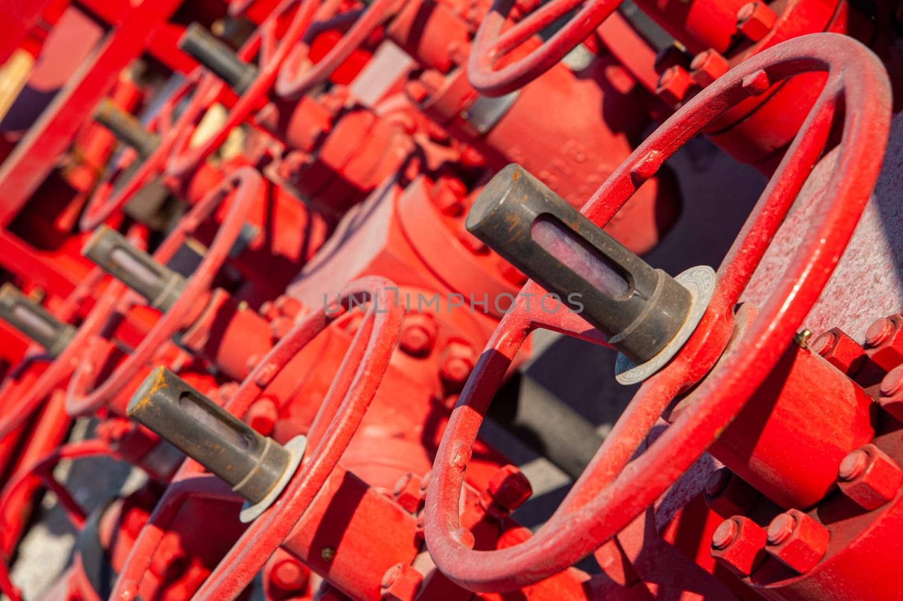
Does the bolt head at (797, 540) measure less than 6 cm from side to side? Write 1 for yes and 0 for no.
1
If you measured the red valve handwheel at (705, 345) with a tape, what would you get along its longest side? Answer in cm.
The longest visible dimension of the red valve handwheel at (705, 345) is 41.9 cm.
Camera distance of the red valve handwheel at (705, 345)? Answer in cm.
Relative to the camera, the red valve handwheel at (705, 345) sits at a depth of 88.4 cm.
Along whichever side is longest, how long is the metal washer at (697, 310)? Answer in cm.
Tip to tip, the metal washer at (697, 310) measures about 10.1 cm.
